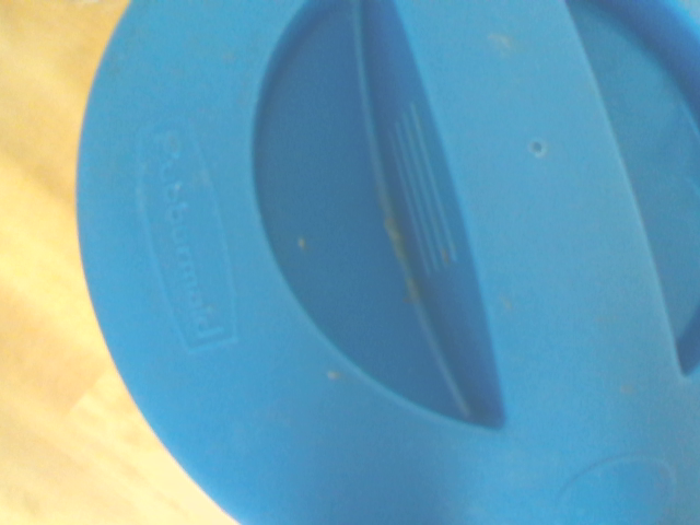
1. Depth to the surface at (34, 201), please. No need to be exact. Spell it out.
Fifteen inches.
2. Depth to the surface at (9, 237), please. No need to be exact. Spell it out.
Fifteen inches.
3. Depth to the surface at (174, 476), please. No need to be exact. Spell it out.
Eighteen inches.
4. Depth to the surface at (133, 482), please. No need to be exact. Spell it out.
Seventeen inches.
